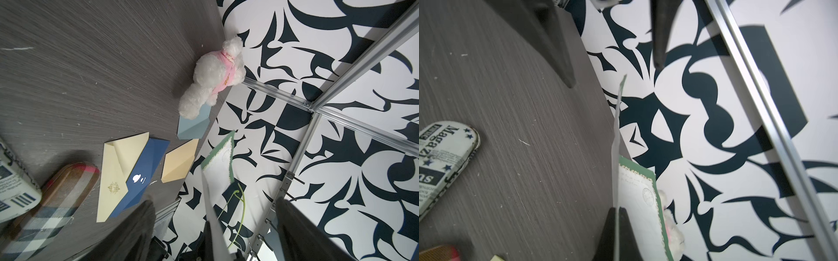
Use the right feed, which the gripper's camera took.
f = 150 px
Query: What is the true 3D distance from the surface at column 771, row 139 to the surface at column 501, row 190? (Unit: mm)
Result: 579
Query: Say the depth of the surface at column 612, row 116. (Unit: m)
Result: 0.569
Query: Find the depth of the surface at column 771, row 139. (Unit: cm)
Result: 34.9
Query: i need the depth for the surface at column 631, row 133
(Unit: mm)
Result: 576
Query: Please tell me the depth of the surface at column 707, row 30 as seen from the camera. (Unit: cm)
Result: 38.9
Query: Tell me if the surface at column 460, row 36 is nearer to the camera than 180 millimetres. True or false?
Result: false
